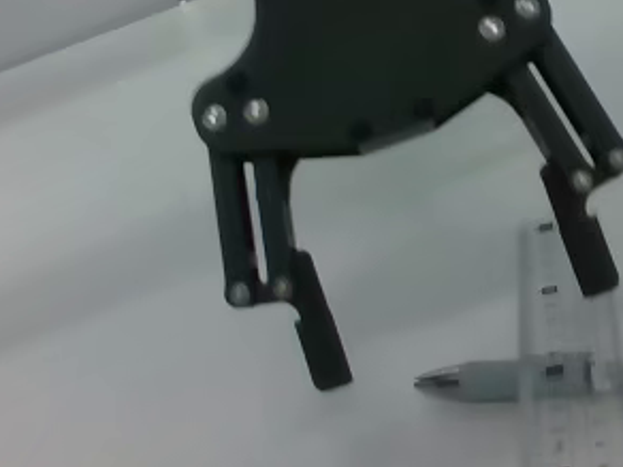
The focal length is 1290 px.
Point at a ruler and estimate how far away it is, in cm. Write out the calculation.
Pixel: (577, 429)
Edge pixels: (520, 361), (620, 350)
Span in the image = sqrt((620 - 520)**2 + (361 - 350)**2) = 101 px
Physical span ~ 3.0 cm
Depth = focal length * physical span / span in the image = 1290 * 3.0 / 101 = 38.3 cm
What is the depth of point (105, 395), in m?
0.446
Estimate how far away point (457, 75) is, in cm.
30.3
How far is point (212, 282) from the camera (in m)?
0.496
